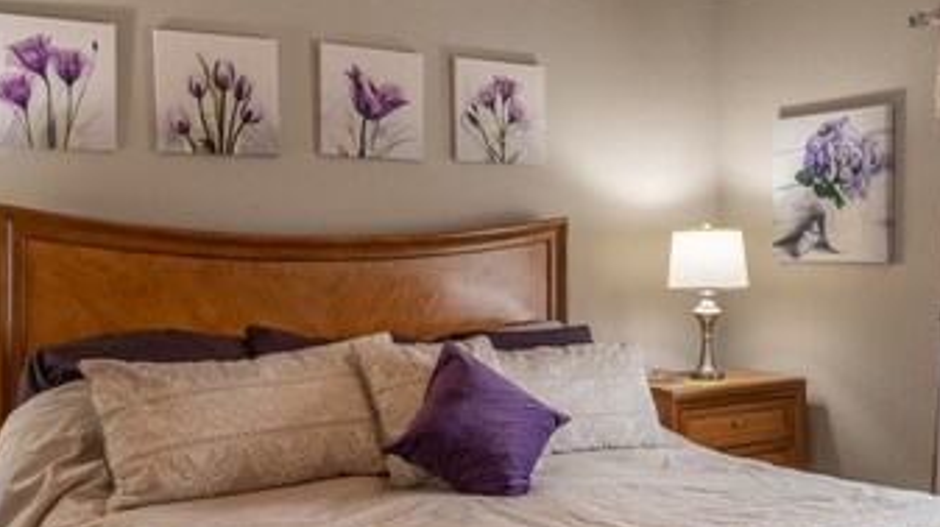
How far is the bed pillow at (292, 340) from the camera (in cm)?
327.9
